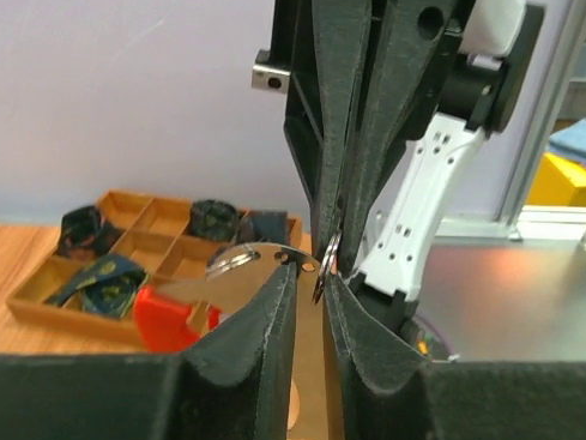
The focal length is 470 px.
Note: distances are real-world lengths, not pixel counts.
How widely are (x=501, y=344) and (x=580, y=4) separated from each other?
457mm

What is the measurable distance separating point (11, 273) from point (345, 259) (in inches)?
29.44

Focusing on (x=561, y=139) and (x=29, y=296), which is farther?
(x=561, y=139)

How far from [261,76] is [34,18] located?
0.622 meters

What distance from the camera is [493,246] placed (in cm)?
77.2

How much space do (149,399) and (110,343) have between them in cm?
65.5

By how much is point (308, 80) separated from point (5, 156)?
80.8 centimetres

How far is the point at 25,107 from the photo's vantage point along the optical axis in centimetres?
74.8

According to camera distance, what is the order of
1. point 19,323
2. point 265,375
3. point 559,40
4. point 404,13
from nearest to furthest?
1. point 265,375
2. point 404,13
3. point 559,40
4. point 19,323

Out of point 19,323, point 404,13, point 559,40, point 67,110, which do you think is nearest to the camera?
point 404,13

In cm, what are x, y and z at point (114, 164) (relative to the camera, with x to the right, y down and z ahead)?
(-30.4, -9.4, 80.5)

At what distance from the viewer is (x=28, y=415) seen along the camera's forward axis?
3.2cm

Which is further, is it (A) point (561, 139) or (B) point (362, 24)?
(A) point (561, 139)

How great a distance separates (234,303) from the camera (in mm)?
153

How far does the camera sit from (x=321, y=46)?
0.141 metres

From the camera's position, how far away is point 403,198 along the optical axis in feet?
1.628

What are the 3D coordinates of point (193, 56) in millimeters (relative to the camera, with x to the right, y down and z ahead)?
(-144, -236, 680)

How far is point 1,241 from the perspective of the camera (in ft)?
2.604

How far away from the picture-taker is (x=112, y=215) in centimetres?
82.8

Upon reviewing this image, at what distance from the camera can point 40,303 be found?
623 millimetres

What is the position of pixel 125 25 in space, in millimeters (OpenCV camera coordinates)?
(-234, -272, 658)

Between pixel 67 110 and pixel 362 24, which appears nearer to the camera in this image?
pixel 362 24

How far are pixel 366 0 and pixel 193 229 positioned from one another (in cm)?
62.2
